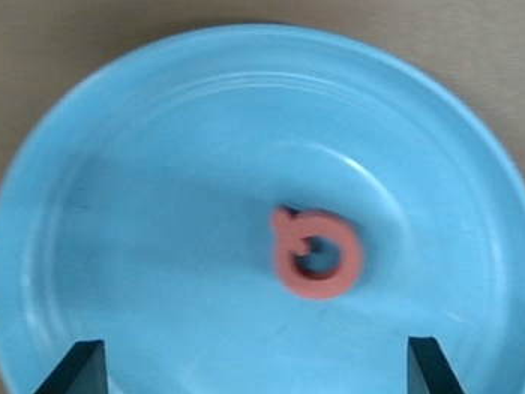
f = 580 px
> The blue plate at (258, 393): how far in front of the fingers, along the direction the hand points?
2.3 inches
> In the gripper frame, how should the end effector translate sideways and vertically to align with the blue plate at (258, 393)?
Left by 0.1 inches, down by 1.8 inches
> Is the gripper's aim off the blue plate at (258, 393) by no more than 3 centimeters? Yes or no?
No
